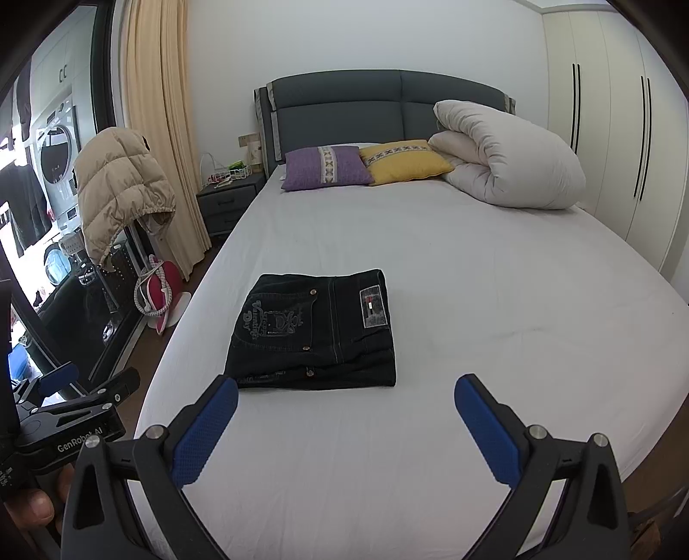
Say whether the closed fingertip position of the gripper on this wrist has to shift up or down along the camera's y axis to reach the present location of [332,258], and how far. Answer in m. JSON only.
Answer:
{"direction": "up", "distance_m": 0.130}

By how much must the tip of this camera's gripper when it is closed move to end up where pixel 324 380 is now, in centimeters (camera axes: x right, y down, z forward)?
(-3.2, 8.1, 23.2)

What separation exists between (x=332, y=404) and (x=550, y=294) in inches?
20.61

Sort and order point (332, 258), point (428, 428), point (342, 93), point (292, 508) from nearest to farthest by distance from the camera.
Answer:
point (292, 508)
point (428, 428)
point (332, 258)
point (342, 93)

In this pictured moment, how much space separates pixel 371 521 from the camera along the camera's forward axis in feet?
0.701

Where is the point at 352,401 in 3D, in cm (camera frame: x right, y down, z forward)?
(0.9, 14.2, 34.3)

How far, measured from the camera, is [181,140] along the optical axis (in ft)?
4.412

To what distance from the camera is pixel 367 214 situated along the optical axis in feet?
2.765

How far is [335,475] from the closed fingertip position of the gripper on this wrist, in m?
0.220

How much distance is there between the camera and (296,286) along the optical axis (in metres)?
0.516

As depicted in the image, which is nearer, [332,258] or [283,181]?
[332,258]

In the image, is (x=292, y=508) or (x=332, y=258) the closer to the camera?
(x=292, y=508)

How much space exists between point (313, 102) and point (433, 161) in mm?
1039

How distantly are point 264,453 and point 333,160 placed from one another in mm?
1219

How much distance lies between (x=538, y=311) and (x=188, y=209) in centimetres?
198.3

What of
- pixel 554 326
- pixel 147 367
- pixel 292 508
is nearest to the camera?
pixel 292 508

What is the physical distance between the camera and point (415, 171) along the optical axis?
44.61 inches

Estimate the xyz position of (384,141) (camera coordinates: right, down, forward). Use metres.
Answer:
(0.284, -1.162, 1.707)

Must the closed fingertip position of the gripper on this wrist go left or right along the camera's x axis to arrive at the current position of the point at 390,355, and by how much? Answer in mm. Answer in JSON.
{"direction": "right", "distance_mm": 64}

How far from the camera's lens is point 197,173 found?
1665 millimetres

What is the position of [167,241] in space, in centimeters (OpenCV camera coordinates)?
(-111.5, -35.0, 135.1)

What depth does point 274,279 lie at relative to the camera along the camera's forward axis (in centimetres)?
54.4

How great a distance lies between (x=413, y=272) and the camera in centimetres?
56.8

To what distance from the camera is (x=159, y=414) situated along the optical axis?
31.9cm

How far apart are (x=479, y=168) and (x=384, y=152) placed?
0.503m

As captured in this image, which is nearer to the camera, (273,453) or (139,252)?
(273,453)

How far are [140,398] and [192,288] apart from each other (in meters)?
0.838
